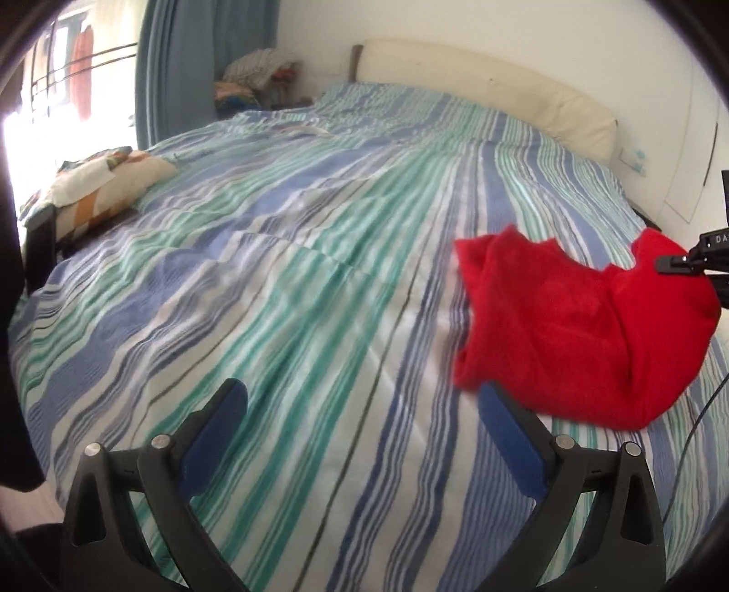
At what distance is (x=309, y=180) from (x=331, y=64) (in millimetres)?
1788

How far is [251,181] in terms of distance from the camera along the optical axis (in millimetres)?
390

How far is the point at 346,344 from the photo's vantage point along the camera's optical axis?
18.9 cm

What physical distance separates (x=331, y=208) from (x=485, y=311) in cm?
22.1

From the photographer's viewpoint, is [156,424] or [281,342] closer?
[156,424]

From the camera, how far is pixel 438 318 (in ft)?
0.716

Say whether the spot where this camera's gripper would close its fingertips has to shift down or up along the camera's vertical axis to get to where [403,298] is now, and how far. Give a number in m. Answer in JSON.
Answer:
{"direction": "up", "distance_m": 0.038}

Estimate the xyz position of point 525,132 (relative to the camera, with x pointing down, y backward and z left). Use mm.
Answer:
(-845, -1037, -816)

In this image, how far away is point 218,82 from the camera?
1222mm

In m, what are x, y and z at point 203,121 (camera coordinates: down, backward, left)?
(-1.064, -1.211, 0.932)

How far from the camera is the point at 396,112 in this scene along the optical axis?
1111 millimetres

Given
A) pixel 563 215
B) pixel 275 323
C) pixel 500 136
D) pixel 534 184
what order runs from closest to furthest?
pixel 275 323 < pixel 563 215 < pixel 534 184 < pixel 500 136

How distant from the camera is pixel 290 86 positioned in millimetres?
1575

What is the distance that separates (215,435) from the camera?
0.074 metres

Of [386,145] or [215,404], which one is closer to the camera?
[215,404]

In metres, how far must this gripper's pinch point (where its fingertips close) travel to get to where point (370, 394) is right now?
0.040

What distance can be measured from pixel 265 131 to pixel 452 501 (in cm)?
92.2

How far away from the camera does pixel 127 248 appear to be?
0.243 meters

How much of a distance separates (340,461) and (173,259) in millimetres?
245

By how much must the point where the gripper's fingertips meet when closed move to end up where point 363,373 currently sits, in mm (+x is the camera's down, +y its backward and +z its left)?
(11, -43, -1)

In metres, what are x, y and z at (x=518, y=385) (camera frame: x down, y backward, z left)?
(0.058, -0.168, -0.109)

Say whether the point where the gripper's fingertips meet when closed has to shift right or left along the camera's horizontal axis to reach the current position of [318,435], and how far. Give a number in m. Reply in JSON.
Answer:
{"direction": "left", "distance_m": 0.024}

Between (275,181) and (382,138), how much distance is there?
449 millimetres

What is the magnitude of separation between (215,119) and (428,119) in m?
1.248

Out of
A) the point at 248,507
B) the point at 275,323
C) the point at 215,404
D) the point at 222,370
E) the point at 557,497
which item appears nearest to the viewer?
the point at 557,497

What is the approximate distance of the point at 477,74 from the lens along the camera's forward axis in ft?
3.449

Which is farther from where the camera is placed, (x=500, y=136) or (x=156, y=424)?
(x=500, y=136)
